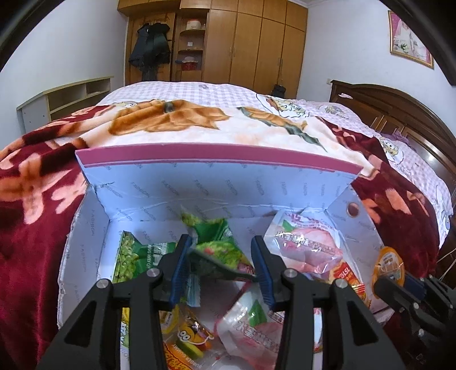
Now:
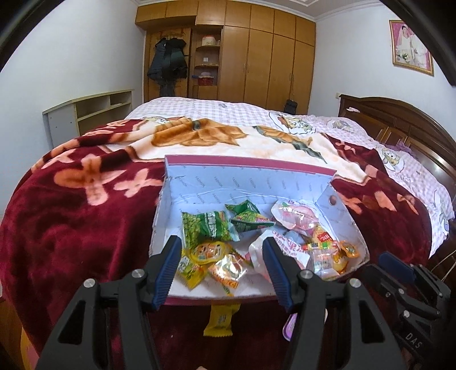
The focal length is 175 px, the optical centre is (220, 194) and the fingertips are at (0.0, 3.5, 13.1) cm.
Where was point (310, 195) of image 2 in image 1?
[320, 201]
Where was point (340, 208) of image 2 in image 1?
[364, 222]
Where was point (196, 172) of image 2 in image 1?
[130, 175]
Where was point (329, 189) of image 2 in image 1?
[348, 194]
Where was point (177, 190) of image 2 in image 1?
[111, 203]
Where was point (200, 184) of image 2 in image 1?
[142, 194]
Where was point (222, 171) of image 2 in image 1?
[174, 170]
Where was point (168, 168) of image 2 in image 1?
[86, 172]
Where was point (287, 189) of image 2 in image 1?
[289, 195]
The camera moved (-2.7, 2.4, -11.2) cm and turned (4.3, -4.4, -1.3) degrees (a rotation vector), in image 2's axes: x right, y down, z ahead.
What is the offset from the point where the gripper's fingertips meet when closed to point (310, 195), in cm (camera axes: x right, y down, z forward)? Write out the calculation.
Match in image 1: (320, 201)
Lens distortion: noticeable, but triangulation still works here
Without the rotation = (320, 201) rotated by (-4.3, 4.4, 1.3) degrees = (339, 217)
Disparity in x = 339 - 310 = 29 px
Pixels from centre = 339 - 220 = 119 px
Depth = (focal length · move right - pixels from centre · move ahead) / disparity = (175 · (-2.7) - 119 · (-11.2)) / 29 = (-472.5 - (-1332.8)) / 29 = 860.3 / 29 = 29.7 cm
Right of the camera ≈ 16.9 cm
Down from the camera ≈ 0.2 cm
Offset = (right, down, depth) - fingertips = (16.9, 0.2, 29.7) - (0.0, 3.5, 13.1) = (16.9, -3.3, 16.6) cm
Would the fingertips close on that exact spot? no
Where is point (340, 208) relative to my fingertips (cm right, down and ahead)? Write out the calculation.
Match in image 1: (364, 222)
Lens distortion: too large to triangulate
Depth by eye ≈ 24.4 cm
Right of the camera ≈ 20.3 cm
Down from the camera ≈ 2.4 cm
Offset = (right, down, depth) - fingertips = (20.3, 2.4, 24.4) - (0.0, 3.5, 13.1) = (20.3, -1.1, 11.3) cm
Would the fingertips close on that exact spot? no
